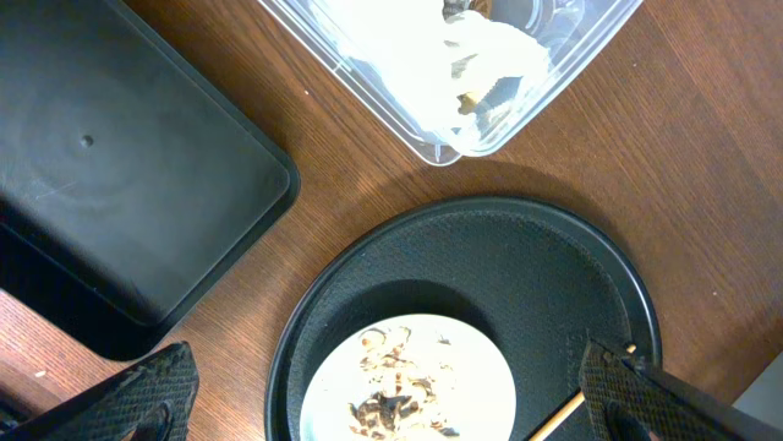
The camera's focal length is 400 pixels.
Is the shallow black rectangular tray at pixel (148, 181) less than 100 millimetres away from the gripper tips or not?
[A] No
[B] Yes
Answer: A
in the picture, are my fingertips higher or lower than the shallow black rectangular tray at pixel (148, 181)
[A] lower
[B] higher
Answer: A
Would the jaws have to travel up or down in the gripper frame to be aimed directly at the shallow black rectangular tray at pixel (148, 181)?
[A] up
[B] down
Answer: B
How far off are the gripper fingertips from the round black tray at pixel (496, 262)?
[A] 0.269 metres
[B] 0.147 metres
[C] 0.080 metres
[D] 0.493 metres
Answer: A
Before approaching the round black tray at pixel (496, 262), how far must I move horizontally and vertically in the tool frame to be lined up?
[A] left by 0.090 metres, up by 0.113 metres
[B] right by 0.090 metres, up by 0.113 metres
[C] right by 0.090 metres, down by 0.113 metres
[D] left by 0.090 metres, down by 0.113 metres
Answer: C
